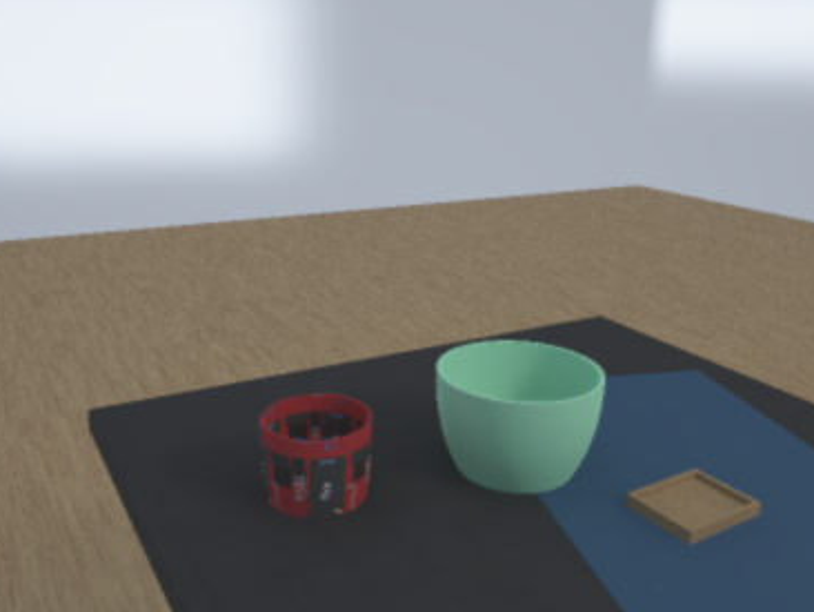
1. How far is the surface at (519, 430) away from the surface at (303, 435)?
About 8.7 inches
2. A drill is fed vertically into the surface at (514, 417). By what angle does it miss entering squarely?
About 88 degrees
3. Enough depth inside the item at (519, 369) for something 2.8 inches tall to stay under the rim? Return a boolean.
True
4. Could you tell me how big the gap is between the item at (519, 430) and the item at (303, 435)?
About 2.9 inches
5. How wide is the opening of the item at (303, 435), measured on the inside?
About 4.0 inches
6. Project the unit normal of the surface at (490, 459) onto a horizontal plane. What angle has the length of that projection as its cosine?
About 16 degrees
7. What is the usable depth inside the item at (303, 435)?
About 2.9 inches
